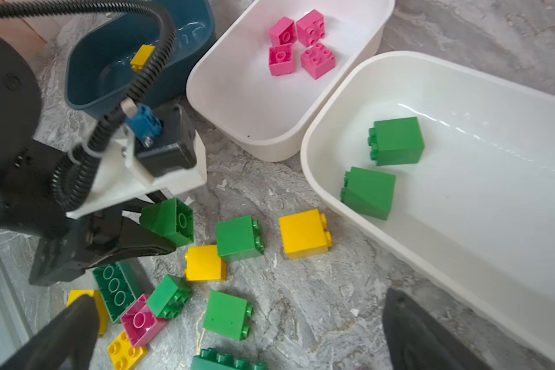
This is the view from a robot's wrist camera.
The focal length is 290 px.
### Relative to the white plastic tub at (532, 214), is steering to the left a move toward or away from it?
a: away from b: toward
a

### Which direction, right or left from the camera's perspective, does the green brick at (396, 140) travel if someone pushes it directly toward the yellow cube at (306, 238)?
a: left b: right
a

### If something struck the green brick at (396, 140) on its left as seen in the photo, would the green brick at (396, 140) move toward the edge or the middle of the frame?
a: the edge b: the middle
a

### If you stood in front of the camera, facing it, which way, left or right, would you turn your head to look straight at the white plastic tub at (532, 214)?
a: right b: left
b

